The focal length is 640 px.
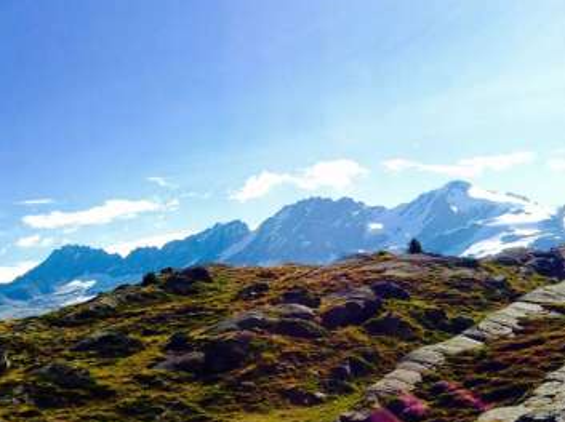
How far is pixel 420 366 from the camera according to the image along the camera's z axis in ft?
262

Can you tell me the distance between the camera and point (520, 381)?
219ft

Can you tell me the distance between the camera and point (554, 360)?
72.5m

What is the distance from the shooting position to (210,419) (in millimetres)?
75618

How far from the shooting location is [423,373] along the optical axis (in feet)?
255

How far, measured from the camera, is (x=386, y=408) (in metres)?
64.3
